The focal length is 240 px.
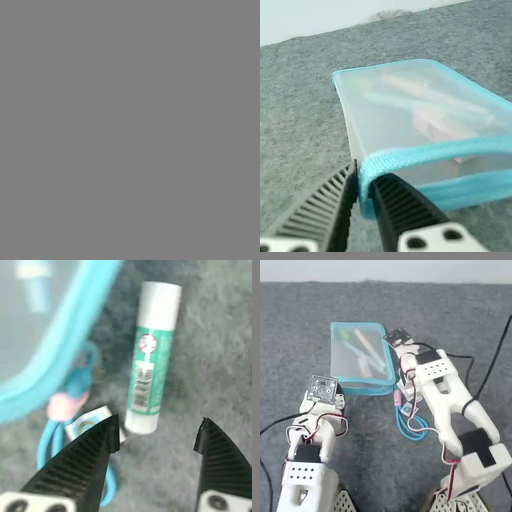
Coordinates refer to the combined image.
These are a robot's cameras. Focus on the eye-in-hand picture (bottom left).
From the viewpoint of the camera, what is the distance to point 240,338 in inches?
5.49

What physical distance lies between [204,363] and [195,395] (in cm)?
2.1

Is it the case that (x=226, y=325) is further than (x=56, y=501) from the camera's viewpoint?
Yes

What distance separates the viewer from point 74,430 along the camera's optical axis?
0.15 metres

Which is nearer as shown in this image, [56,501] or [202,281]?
[56,501]

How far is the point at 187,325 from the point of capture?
0.454ft

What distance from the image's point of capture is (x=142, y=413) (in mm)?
137

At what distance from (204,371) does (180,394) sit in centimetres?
2.1

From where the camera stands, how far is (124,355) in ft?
0.47

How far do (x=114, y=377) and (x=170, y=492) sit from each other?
9.5 cm

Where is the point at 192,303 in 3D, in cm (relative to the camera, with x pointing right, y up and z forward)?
(3.9, 4.8, 13.5)

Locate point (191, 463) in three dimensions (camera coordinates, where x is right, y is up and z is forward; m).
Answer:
(0.046, -0.055, 0.165)

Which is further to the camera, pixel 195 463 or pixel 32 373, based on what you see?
pixel 195 463

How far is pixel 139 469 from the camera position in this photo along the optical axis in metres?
0.17

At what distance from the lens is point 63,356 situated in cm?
8.4

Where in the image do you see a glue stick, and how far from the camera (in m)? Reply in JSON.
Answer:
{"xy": [152, 383], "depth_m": 0.131}

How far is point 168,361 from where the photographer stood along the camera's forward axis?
145 mm

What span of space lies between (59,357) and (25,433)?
98mm
